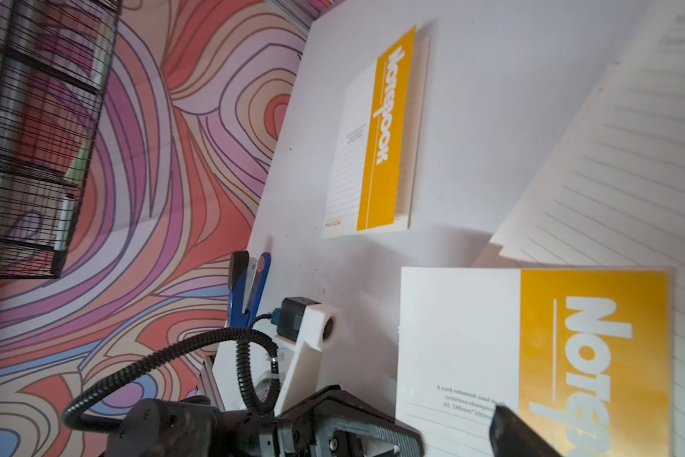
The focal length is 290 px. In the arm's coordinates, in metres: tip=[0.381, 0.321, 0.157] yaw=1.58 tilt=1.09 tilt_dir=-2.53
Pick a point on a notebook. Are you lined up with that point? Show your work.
Notebook: at (375, 153)
Where the gripper would land if it went straight down: (517, 400)
Offset right in the picture ≈ -0.103 m
Offset up in the picture ≈ 0.229 m
Picture right, in the arm's axes = (cos(yaw), sin(yaw)) = (cos(1.58), sin(1.58)) = (-0.009, 1.000)
Picture up, in the arm's axes = (-sin(yaw), cos(yaw)) = (-1.000, -0.009)
Move = offset right × picture right + offset up × picture up = -0.103 × (-0.009, 1.000) + 0.229 × (-1.000, -0.009) = (-0.228, -0.105) m
Target = tip + move = (0.381, 0.321) + (-0.228, -0.105) = (0.153, 0.216) m
Distance to move = √((-0.228)² + (-0.105)²) = 0.251 m
Lined up (within 0.02 m)? 0.251 ≥ 0.02, so no
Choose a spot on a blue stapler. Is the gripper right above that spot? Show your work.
Blue stapler: at (248, 268)
Where the gripper would land if it went straight down: (517, 400)
Offset right in the picture ≈ -0.393 m
Offset up in the picture ≈ 0.171 m
Picture right, in the arm's axes = (cos(yaw), sin(yaw)) = (cos(1.58), sin(1.58)) = (-0.009, 1.000)
Picture up, in the arm's axes = (-sin(yaw), cos(yaw)) = (-1.000, -0.009)
Move = offset right × picture right + offset up × picture up = -0.393 × (-0.009, 1.000) + 0.171 × (-1.000, -0.009) = (-0.167, -0.395) m
Target = tip + move = (0.381, 0.321) + (-0.167, -0.395) = (0.214, -0.074) m
Distance to move = √((-0.167)² + (-0.395)²) = 0.429 m
Lined up (within 0.02 m)? 0.429 ≥ 0.02, so no
